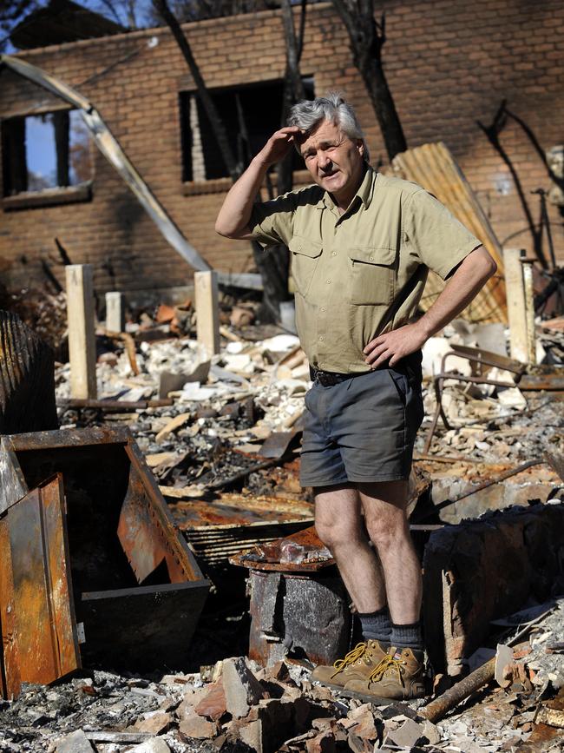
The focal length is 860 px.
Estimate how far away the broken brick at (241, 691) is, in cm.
301.0
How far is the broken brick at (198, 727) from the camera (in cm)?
298.4
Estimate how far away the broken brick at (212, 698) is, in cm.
307.2
